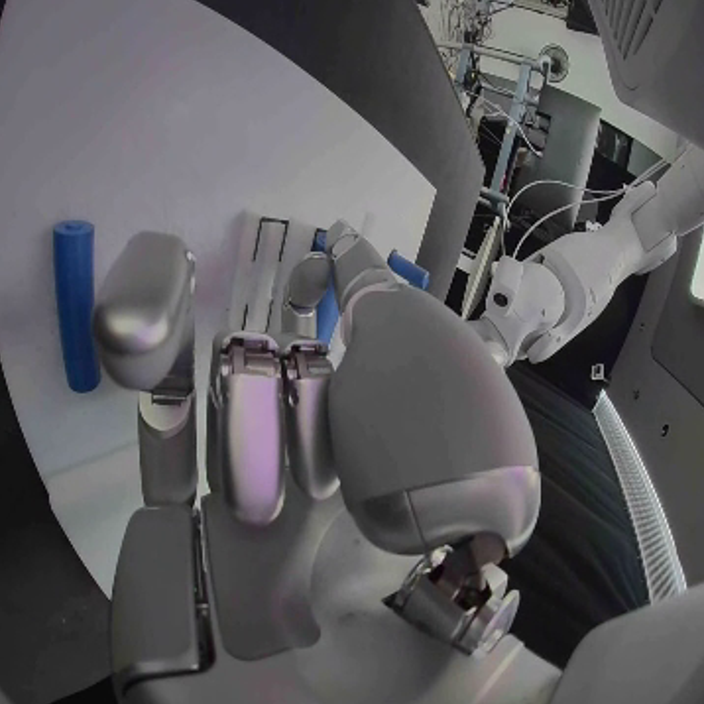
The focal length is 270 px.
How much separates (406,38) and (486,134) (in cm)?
188.5

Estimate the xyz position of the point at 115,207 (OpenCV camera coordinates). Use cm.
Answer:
(-8.9, -4.1, 6.7)

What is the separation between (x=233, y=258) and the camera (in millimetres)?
124

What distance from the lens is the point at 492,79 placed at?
172.3cm

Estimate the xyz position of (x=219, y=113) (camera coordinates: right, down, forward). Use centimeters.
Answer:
(-5.7, -8.1, 8.4)

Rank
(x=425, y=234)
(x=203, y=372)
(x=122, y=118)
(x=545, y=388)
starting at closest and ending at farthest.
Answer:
(x=122, y=118)
(x=203, y=372)
(x=425, y=234)
(x=545, y=388)

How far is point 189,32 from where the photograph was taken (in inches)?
2.26

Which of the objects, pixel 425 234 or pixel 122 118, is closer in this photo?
pixel 122 118

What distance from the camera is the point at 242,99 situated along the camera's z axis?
0.089 meters

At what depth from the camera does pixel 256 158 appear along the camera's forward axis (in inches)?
4.32

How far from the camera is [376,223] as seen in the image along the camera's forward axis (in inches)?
8.79

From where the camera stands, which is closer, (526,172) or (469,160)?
(469,160)

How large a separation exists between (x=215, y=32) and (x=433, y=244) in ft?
1.266

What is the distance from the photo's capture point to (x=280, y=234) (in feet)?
0.432

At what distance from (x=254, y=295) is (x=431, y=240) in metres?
0.324

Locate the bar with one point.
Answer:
[77, 301]

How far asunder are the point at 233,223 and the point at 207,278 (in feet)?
0.084

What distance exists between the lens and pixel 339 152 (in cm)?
15.3
